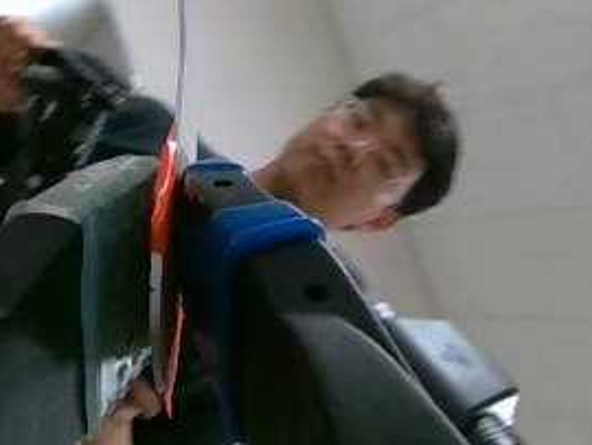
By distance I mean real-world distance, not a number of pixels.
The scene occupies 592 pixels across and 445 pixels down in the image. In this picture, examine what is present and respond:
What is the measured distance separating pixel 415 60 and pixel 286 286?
2.295 metres

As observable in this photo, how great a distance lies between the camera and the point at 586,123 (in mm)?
1913

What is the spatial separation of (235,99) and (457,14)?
688 mm

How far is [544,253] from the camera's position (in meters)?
2.174

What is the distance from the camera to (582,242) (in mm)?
2059

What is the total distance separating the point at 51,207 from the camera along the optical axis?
0.102 m

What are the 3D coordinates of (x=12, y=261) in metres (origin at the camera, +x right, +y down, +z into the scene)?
(-0.030, 0.004, 0.091)

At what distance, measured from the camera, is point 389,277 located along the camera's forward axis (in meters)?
2.621

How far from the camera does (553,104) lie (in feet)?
6.465

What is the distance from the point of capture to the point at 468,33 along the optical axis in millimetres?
2113

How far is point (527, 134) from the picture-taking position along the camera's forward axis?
2.074m

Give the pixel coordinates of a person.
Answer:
[349, 161]

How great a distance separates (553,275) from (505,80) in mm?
504

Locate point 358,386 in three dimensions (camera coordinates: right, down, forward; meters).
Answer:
(0.005, 0.014, 0.077)

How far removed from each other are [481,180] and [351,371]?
2251 mm
